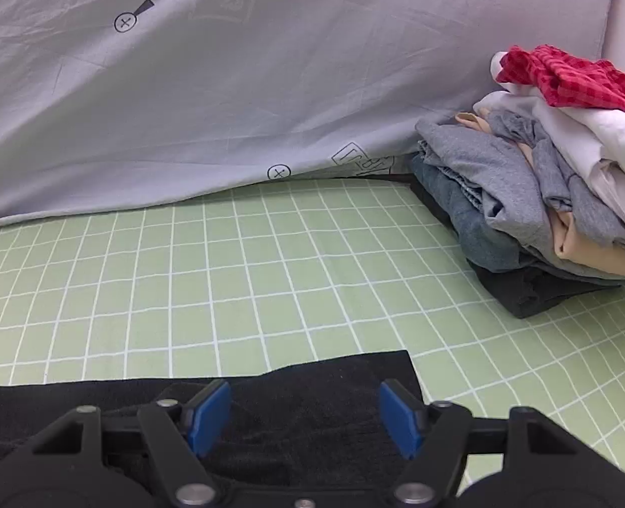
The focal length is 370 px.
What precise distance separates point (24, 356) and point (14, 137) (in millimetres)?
294

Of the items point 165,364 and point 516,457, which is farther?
point 165,364

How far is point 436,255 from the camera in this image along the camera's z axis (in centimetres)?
41.5

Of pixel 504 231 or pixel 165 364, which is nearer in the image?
pixel 165 364

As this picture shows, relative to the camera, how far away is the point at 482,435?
0.254 ft

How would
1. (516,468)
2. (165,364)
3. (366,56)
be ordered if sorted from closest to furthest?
(516,468)
(165,364)
(366,56)

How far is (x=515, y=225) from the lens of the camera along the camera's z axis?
27.8 centimetres

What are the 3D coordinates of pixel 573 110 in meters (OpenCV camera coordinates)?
(0.232, -0.136, 0.259)

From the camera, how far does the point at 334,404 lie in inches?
9.30

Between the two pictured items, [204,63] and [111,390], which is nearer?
[111,390]

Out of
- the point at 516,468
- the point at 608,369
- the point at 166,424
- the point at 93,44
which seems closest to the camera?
the point at 516,468

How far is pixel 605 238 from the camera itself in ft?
0.80

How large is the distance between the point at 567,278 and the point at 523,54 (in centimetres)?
24.4

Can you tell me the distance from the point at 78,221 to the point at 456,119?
50.4 centimetres

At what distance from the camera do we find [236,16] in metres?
0.37

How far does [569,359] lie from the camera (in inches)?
11.86

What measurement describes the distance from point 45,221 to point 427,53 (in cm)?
55.2

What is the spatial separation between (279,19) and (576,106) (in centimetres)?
33.4

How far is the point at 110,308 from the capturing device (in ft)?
1.01

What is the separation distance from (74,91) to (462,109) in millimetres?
519

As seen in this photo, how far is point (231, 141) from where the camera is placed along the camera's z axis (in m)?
0.46

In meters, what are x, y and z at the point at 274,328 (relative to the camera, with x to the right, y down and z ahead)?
(-0.032, 0.062, 0.309)

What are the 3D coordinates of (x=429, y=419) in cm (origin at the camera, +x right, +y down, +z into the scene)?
(3.0, 4.2, 8.7)
